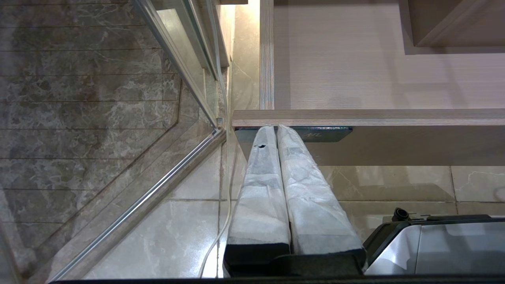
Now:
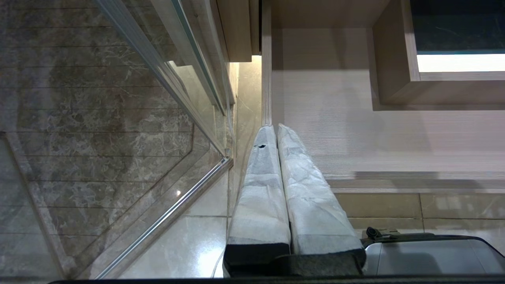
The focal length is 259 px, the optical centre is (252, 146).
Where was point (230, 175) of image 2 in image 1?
[223, 151]
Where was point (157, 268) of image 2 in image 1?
[134, 262]
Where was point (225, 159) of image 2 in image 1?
[216, 130]
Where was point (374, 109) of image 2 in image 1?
[406, 52]
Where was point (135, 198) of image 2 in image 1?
[109, 178]
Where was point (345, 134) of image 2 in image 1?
[368, 83]
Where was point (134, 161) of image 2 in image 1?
[109, 134]
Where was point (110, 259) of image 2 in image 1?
[77, 251]
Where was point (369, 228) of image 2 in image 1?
[398, 210]
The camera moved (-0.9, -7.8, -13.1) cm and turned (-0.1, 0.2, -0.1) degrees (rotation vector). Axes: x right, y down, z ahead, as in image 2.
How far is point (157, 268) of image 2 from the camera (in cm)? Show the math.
Match in image 1: (134, 262)
Lens distortion: small
With the camera's turn undone = (134, 262) rotated by (0.1, -0.2, 0.1) degrees = (133, 261)
Parallax in x = 133 − 157 = -24 px
Pixels from centre = 133 − 252 = -119 px
Depth = (focal length × move right − pixels from centre × move ahead) ÷ parallax = (259 × (-0.9) − (-119) × (-13.1)) ÷ (-24) = (-233.1 − 1558.9) ÷ (-24) = -1792 ÷ (-24) = 74.7 cm
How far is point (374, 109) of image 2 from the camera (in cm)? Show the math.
Match in image 1: (406, 52)
Lens distortion: small
With the camera's turn undone = (406, 52) rotated by (0.1, -0.2, 0.1) degrees = (405, 52)
Parallax in y = 52 − 109 = -57 px
Pixels from centre = 52 − 146 = -94 px
Depth = (focal length × move down − pixels from centre × move ahead) ÷ parallax = (259 × (-7.8) − (-94) × (-13.1)) ÷ (-57) = (-2020.2 − 1231.4) ÷ (-57) = -3251.6 ÷ (-57) = 57.0 cm
